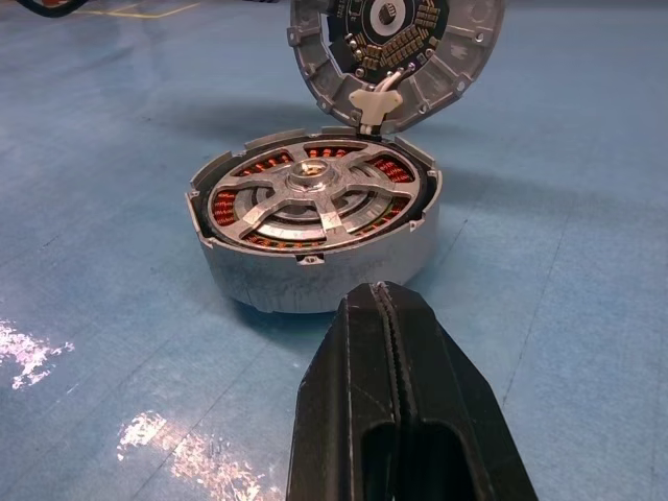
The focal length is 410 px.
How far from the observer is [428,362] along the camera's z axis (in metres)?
0.07

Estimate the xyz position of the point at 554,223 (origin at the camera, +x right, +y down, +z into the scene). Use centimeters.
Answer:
(10.3, -1.2, 18.7)

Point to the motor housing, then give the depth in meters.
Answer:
(312, 278), 0.135 meters

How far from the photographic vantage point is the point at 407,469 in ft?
0.21

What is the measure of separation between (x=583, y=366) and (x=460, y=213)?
3.54 inches

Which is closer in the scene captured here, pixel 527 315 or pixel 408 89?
pixel 527 315

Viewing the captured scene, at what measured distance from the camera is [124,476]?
118 millimetres

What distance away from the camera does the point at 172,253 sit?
193 millimetres

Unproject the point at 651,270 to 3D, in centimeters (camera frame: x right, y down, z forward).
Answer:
(12.6, 0.8, 16.0)

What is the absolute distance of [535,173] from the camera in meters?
0.22

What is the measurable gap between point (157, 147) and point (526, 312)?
0.26 m

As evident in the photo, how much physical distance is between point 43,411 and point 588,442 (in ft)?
0.56

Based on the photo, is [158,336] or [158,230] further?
[158,230]

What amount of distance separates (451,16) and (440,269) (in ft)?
0.33

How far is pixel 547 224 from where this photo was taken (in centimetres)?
18.7

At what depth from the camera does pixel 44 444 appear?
0.420 ft

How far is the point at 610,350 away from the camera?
136 millimetres

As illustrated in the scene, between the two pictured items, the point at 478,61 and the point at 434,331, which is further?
the point at 478,61
